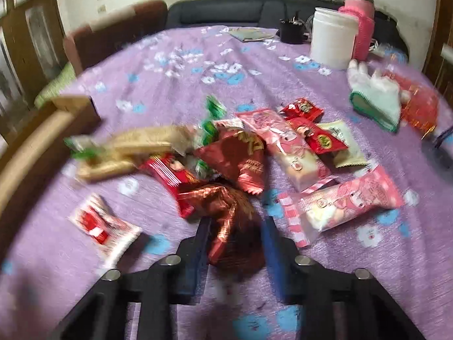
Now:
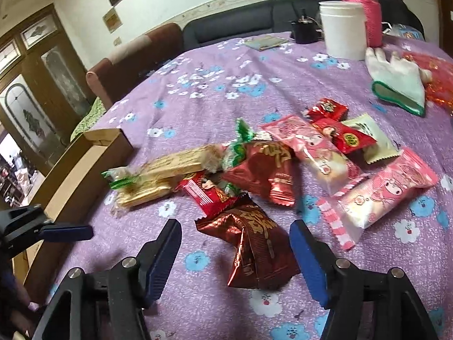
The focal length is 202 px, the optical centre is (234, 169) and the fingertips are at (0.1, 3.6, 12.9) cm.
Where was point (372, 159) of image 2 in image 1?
[341, 163]
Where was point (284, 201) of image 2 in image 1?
[251, 189]
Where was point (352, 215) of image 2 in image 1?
[311, 216]
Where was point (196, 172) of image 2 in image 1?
[165, 152]
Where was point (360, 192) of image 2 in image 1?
[324, 195]
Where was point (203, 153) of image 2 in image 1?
[173, 133]
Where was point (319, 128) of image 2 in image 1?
[293, 125]
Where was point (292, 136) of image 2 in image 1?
[267, 128]
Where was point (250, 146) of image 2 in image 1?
[223, 130]
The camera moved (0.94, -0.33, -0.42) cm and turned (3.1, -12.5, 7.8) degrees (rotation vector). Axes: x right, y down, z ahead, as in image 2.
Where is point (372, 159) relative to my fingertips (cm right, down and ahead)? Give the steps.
Match in image 1: (341, 163)
Lens distortion: too large to triangulate
Depth by eye ~ 13.5 cm
Right of the camera ~ 11.1 cm
Down from the camera ~ -0.9 cm
From the fingertips = (right, down, depth) - fingertips = (11.1, -0.9, 13.5) - (0.1, 3.6, 12.9) = (11.0, -4.5, 0.6) cm
Between the fingers? no
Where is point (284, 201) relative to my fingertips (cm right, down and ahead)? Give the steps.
Match in image 1: (251, 189)
Lens distortion: too large to triangulate
Depth by eye ~ 13.4 cm
Right of the camera = (x - centre x) * depth / focal length = (284 - 234) * 13.4 / 202 = 3.3 cm
Down from the camera = (y - centre y) * depth / focal length = (201 - 169) * 13.4 / 202 = 2.1 cm
From the fingertips = (right, down, depth) - fingertips = (3.3, 2.1, 13.4) - (0.1, 3.6, 12.9) = (3.2, -1.5, 0.5) cm
Between the fingers? maybe
